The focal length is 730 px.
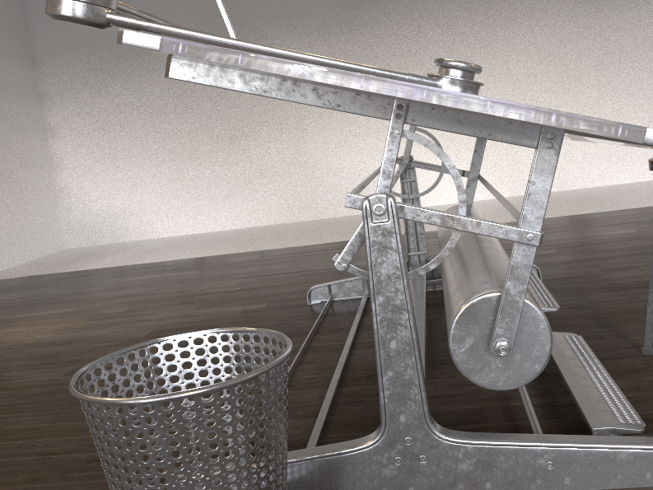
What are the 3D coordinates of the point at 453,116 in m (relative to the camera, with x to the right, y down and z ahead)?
(0.23, -0.24, 1.33)

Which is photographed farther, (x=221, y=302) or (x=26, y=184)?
(x=26, y=184)

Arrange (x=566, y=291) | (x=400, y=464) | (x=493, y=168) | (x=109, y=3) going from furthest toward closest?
(x=493, y=168)
(x=566, y=291)
(x=400, y=464)
(x=109, y=3)

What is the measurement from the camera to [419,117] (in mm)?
1336

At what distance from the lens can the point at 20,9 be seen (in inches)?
255

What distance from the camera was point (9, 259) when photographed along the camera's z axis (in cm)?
595

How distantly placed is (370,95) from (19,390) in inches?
68.4

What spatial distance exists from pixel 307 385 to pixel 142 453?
109 cm

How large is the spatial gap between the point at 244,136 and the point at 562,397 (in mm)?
5015

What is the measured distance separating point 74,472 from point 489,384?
0.99 m

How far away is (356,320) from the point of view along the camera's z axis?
2.69 meters

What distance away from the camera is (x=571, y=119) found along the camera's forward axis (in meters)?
1.09

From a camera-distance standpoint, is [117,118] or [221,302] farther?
[117,118]

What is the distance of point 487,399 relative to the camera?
1.83 meters

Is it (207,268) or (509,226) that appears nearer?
(509,226)

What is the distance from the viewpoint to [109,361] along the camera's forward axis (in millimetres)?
1264

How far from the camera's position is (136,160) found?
661cm

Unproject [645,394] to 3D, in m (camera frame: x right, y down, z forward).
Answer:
(0.75, 0.35, 1.73)

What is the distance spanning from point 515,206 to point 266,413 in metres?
4.71

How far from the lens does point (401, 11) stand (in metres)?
6.08

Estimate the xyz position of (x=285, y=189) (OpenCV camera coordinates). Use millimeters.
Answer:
(-365, -491, 6463)

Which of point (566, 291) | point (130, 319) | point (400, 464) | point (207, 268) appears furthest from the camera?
point (207, 268)

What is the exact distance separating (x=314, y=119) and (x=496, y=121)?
5104 mm
